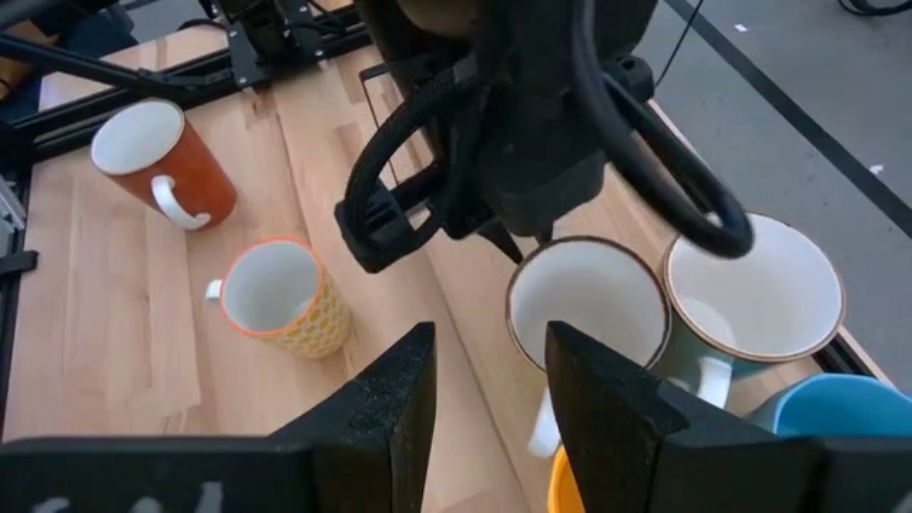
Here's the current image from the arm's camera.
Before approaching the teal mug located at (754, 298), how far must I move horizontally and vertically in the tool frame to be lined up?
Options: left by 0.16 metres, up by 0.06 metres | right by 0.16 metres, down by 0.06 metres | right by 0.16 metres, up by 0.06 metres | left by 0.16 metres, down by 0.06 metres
right by 0.16 metres, down by 0.06 metres
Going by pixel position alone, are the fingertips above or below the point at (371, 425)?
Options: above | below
above
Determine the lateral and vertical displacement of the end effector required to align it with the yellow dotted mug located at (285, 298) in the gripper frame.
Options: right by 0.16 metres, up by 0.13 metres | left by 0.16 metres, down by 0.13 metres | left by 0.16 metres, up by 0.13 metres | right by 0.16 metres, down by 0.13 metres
left by 0.16 metres, down by 0.13 metres
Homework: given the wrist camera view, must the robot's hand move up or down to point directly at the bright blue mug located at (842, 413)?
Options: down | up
down
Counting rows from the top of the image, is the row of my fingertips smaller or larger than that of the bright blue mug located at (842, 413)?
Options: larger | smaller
smaller
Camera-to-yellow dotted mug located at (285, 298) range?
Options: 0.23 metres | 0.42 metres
0.42 metres
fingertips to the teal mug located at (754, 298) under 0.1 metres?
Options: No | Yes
No
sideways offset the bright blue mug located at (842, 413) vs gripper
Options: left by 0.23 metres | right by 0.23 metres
right by 0.23 metres
